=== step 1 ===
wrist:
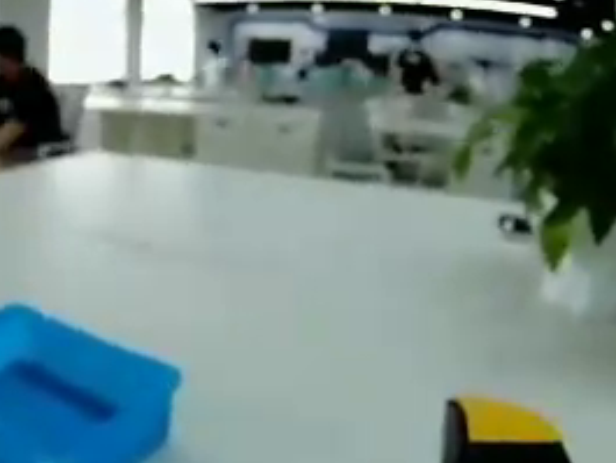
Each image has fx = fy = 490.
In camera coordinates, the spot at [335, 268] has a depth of 0.64m.
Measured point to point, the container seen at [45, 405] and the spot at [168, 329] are 0.16m apart.
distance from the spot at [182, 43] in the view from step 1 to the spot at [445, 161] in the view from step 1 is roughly 3.63m
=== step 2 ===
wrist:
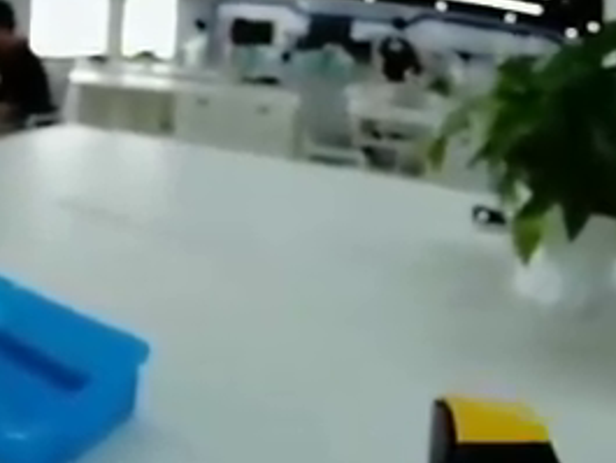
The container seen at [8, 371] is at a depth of 0.30m.
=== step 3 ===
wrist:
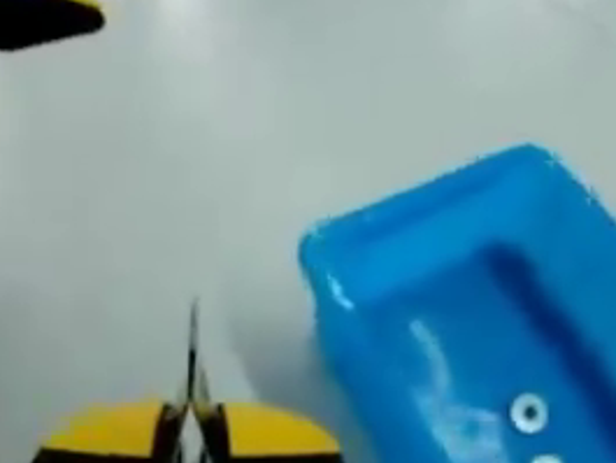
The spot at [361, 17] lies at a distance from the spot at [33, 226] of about 0.32m.
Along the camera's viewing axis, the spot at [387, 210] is 0.18m out.
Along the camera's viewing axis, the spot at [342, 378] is 0.18m out.
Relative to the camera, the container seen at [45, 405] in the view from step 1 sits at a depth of 0.30m.
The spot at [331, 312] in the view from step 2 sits 0.49m from the camera.
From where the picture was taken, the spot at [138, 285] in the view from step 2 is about 0.48m away.
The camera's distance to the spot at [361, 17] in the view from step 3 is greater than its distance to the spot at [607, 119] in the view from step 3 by 0.11m.
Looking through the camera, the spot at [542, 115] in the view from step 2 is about 0.45m away.
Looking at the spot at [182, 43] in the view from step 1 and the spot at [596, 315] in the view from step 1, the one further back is the spot at [182, 43] in the view from step 1.
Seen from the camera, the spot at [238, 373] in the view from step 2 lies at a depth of 0.37m.
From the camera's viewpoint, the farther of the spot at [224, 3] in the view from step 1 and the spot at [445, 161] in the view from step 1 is the spot at [224, 3] in the view from step 1.
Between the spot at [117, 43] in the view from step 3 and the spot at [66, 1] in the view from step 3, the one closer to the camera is the spot at [66, 1] in the view from step 3.
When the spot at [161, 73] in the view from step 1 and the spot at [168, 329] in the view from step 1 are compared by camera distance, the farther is the spot at [161, 73] in the view from step 1.
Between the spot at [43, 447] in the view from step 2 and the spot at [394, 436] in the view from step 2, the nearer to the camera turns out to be the spot at [43, 447] in the view from step 2.
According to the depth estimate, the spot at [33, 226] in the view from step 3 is 0.24m from the camera.
